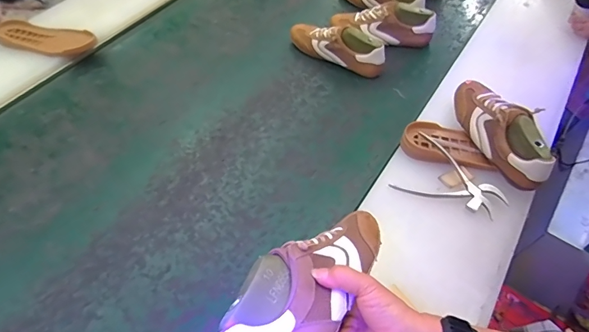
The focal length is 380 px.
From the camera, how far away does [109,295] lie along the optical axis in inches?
25.64

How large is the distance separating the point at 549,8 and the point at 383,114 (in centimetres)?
59.0

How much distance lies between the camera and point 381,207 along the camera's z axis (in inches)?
26.76

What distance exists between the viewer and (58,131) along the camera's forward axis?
0.872 m

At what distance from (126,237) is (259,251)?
10.02 inches

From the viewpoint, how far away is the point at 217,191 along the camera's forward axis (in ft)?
2.535

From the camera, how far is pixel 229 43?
1058 mm

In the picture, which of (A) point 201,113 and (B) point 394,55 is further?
(B) point 394,55

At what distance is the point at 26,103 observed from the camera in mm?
915

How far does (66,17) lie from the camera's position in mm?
1135

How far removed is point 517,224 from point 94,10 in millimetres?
1253

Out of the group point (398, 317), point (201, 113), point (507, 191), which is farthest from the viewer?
point (201, 113)

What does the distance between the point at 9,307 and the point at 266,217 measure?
17.96 inches

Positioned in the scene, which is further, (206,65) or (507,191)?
(206,65)

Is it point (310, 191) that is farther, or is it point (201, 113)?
point (201, 113)

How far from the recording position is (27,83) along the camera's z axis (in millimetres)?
936

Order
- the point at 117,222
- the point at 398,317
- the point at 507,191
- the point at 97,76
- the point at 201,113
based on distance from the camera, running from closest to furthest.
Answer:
the point at 398,317
the point at 507,191
the point at 117,222
the point at 201,113
the point at 97,76

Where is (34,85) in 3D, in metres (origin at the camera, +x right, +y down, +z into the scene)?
(-0.657, -0.205, 0.942)

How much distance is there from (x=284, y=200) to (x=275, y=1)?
2.490 feet

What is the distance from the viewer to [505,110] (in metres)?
0.677

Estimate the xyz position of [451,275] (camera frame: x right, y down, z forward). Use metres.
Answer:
(0.249, 0.173, 0.614)

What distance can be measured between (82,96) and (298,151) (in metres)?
0.567

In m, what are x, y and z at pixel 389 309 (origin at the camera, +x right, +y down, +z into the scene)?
(0.091, 0.137, 0.369)
